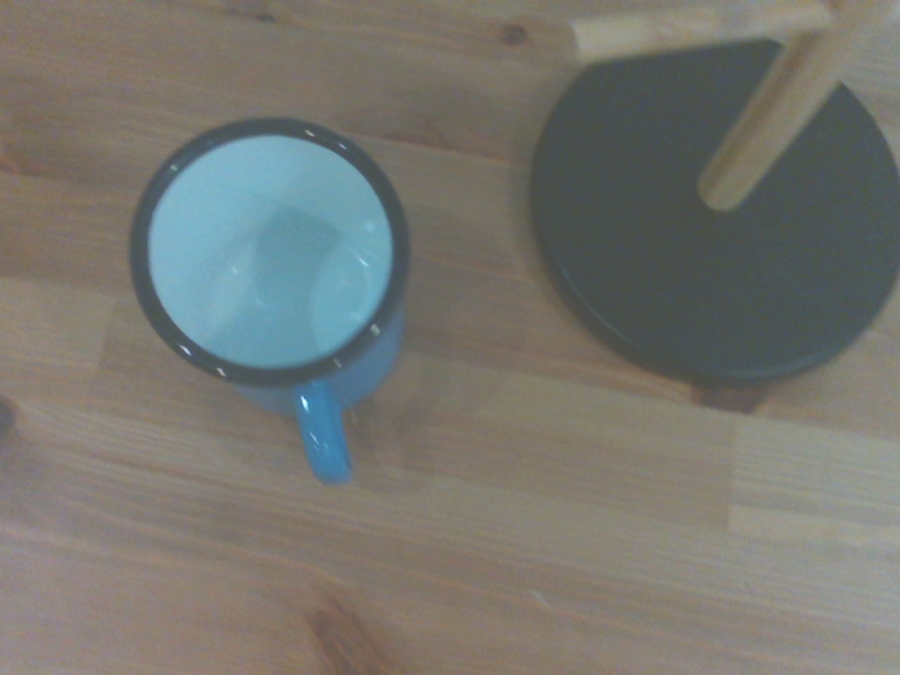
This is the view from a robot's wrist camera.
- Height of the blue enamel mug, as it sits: 80 millimeters
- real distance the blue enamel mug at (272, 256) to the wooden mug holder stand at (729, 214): 190 millimeters
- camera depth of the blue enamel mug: 353 millimeters
